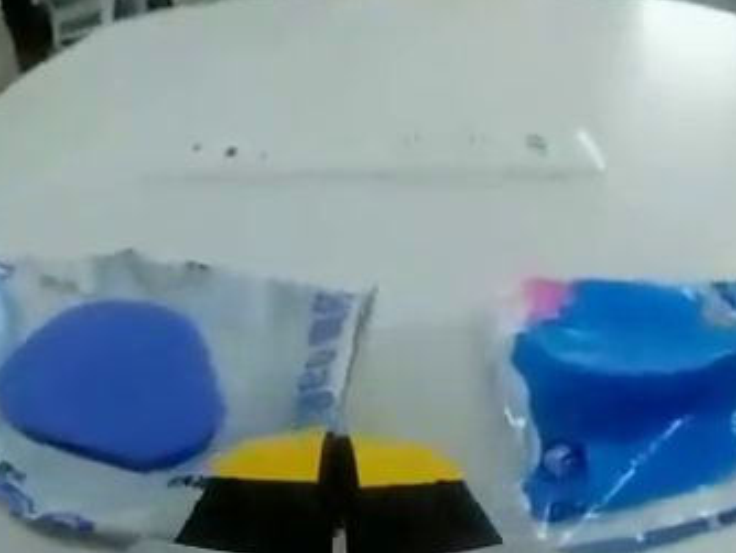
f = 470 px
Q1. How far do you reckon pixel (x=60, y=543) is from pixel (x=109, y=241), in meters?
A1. 0.169 meters.

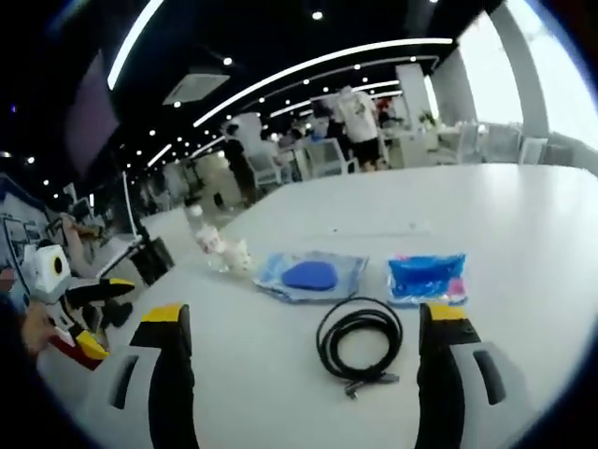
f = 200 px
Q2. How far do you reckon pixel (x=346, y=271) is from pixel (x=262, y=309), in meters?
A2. 0.166 meters.

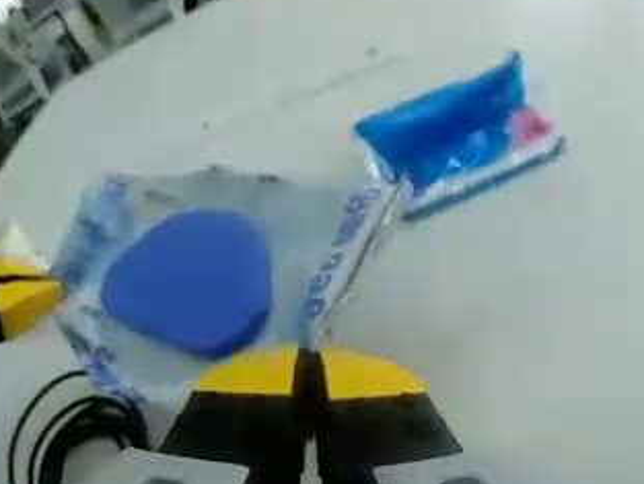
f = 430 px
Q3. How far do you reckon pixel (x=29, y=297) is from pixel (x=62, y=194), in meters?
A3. 0.341 meters.

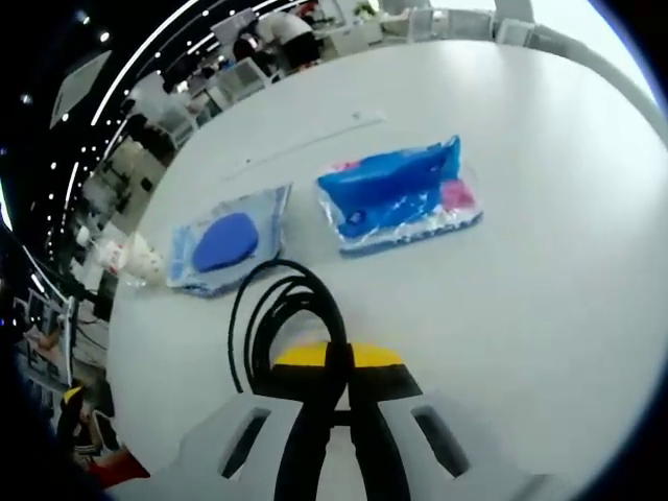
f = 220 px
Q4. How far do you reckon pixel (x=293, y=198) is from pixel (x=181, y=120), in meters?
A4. 2.712 meters.

